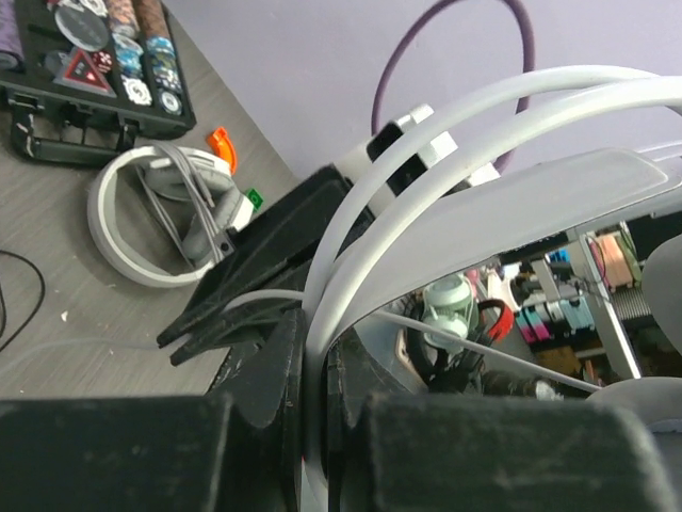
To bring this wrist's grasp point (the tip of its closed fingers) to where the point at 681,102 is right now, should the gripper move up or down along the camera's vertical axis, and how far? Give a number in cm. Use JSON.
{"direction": "up", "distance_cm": 5.3}

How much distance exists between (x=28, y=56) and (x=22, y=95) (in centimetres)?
5.1

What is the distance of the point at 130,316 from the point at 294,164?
49.0cm

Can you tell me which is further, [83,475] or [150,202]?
[150,202]

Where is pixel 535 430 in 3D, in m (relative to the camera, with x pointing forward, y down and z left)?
(0.032, 0.012, -0.013)

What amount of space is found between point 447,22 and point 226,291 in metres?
0.643

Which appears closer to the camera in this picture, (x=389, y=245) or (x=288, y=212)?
(x=389, y=245)

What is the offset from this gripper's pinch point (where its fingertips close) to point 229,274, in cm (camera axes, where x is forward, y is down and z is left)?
(9.6, -0.9, 5.1)

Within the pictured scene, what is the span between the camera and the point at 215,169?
0.591 m

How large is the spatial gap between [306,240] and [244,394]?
173 millimetres

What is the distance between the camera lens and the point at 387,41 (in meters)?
0.741

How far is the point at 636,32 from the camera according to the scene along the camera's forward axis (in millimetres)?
648

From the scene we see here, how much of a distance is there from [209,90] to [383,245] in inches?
30.28

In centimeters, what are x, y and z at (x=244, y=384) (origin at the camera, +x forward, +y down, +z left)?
(8.1, 2.3, 1.7)

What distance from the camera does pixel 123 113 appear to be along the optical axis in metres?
0.547

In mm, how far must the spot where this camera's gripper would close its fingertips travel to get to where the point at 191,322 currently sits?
95

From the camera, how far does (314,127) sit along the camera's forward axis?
0.864 metres

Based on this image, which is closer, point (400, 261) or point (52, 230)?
point (400, 261)

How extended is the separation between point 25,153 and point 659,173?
1.807 ft

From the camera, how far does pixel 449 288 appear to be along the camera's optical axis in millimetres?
1025

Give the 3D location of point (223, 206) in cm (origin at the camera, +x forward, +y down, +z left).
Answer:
(58.8, -6.4, 15.2)

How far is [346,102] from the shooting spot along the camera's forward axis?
821mm

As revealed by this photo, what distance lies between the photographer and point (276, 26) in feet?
2.504

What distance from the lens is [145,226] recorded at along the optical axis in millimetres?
583

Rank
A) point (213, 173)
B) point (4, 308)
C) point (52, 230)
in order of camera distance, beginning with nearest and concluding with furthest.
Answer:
point (4, 308) → point (52, 230) → point (213, 173)

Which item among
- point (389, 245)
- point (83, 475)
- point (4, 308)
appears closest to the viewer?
point (83, 475)

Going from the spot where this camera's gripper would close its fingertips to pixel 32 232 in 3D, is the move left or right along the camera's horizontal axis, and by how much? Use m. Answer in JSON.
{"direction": "left", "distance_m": 0.313}
